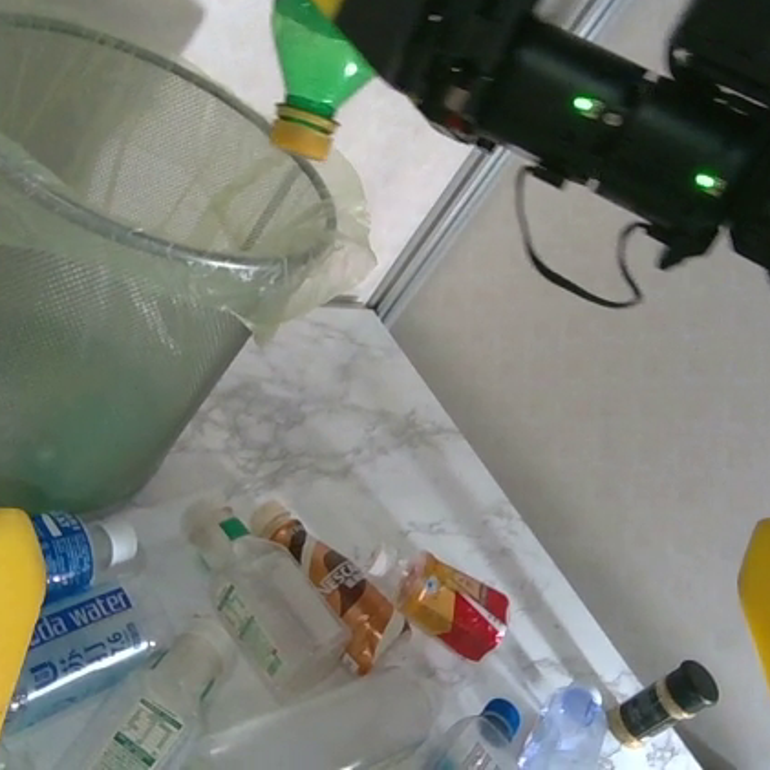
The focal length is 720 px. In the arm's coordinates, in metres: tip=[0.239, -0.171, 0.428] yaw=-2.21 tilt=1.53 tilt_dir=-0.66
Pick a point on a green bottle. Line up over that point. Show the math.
Green bottle: pixel (322, 66)
Going straight down, the gripper lands: below the image
Gap right in the image ≈ -0.030 m
Gap up in the image ≈ 0.277 m
Image right, in the arm's axes = (cos(yaw), sin(yaw)) = (cos(-2.21), sin(-2.21)) = (-0.597, -0.803)
Image up, in the arm's axes = (-sin(yaw), cos(yaw)) = (0.803, -0.597)
Move = gap right × image right + gap up × image up = -0.030 × (-0.597, -0.803) + 0.277 × (0.803, -0.597) = (0.240, -0.141) m
Target = tip + move = (0.239, -0.171) + (0.240, -0.141) = (0.479, -0.312) m
Distance to move = √(0.240² + (-0.141)²) = 0.278 m
Already lined up (within 0.02 m)? 0.278 ≥ 0.02, so no
